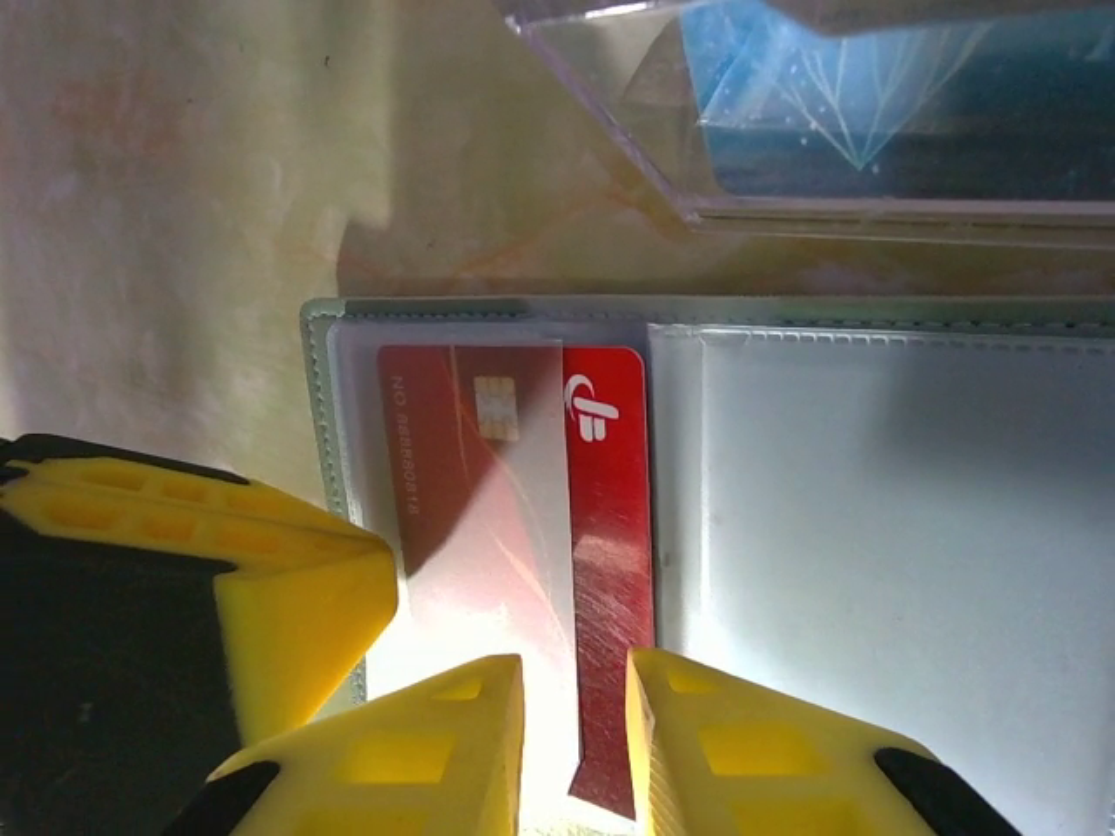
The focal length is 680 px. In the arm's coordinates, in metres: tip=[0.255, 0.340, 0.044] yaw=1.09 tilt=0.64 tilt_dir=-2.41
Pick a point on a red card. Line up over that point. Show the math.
Red card: at (601, 523)
Spot straight below the gripper: (648, 618)
Gap right in the picture ≈ -0.008 m
Gap up in the picture ≈ 0.015 m
Picture right, in the arm's axes = (cos(yaw), sin(yaw)) = (cos(1.09), sin(1.09)) = (0.462, 0.887)
Picture up, in the arm's axes = (-sin(yaw), cos(yaw)) = (-0.887, 0.462)
Move = gap right × picture right + gap up × picture up = -0.008 × (0.462, 0.887) + 0.015 × (-0.887, 0.462) = (-0.017, 0.000) m
Target = tip + move = (0.255, 0.340) + (-0.017, 0.000) = (0.238, 0.340) m
Distance to move = √((-0.017)² + 0.000²) = 0.017 m
Already lined up (within 0.02 m)? 0.017 < 0.02, so yes
